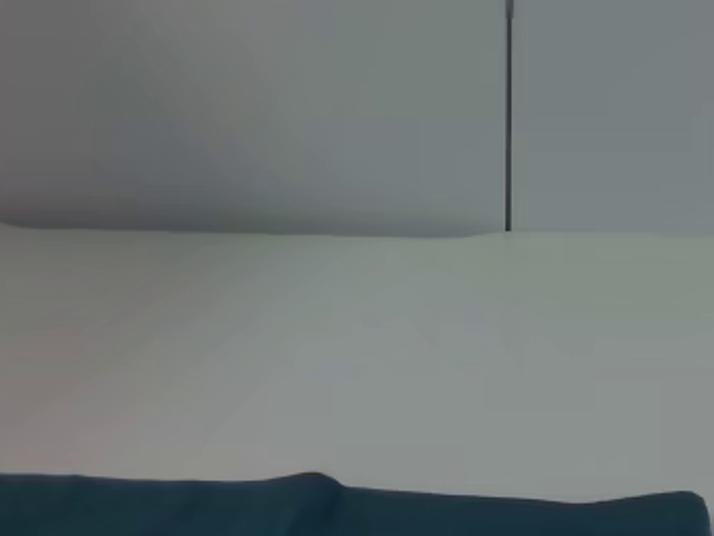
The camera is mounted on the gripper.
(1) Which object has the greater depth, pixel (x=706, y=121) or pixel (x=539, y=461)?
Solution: The more distant is pixel (x=706, y=121).
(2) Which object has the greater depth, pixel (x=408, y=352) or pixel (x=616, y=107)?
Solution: The more distant is pixel (x=616, y=107).
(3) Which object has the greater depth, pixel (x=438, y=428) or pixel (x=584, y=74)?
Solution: The more distant is pixel (x=584, y=74).
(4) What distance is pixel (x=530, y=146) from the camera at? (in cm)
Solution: Close to 84.8 centimeters.
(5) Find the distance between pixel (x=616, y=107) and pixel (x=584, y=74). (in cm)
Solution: 3.2 centimeters
